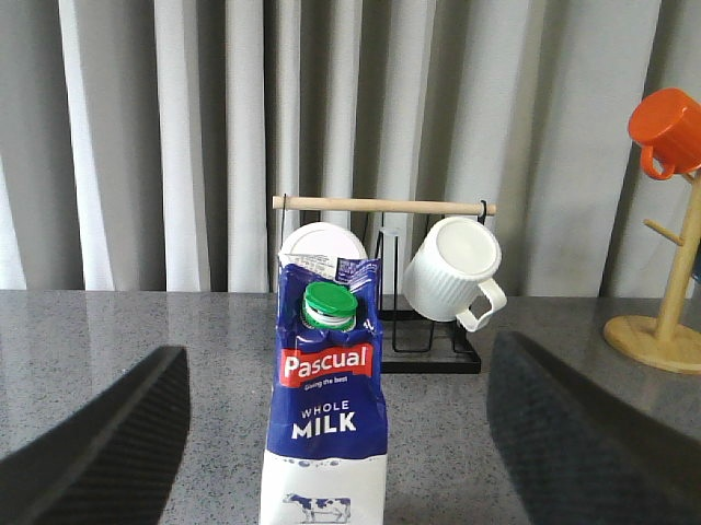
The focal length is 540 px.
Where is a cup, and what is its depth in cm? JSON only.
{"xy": [456, 261], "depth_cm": 53.0}
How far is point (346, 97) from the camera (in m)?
0.683
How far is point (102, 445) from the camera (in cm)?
7.9
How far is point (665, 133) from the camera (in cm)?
56.4
